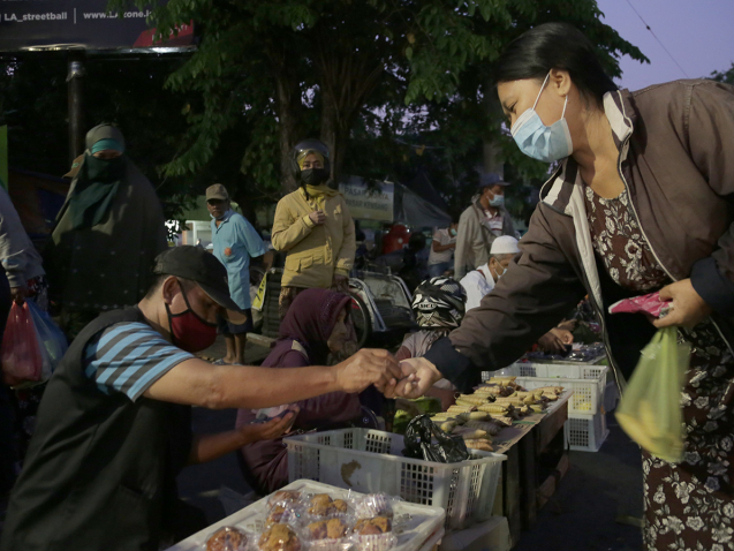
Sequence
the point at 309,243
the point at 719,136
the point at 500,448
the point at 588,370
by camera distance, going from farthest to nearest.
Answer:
the point at 309,243 → the point at 588,370 → the point at 500,448 → the point at 719,136

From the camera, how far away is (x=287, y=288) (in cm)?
659

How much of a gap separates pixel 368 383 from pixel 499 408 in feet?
6.01

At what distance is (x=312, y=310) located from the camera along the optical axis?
3672 mm

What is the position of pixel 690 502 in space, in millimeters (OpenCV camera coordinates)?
(950, 664, 2017)

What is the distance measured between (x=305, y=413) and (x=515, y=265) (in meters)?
1.34

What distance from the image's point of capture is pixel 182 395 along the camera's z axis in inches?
79.3

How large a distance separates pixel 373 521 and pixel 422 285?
10.5 feet

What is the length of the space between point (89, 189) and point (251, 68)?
23.7 feet

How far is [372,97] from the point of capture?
12.6m

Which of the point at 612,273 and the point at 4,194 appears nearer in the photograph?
the point at 612,273

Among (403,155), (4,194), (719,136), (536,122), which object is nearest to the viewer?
(719,136)

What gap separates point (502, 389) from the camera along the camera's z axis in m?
4.49

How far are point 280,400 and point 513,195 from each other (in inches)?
767

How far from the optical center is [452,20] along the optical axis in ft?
27.4

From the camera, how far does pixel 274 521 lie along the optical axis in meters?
2.08

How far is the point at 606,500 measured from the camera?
440cm

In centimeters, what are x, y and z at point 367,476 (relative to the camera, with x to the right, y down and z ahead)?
(0, 79, 272)

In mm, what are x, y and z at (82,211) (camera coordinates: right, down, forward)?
(-1746, -392, 4272)

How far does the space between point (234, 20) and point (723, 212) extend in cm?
856

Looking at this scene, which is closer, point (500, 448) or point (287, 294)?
point (500, 448)

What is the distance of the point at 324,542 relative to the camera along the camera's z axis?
6.56 feet

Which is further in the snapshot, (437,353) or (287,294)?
(287,294)
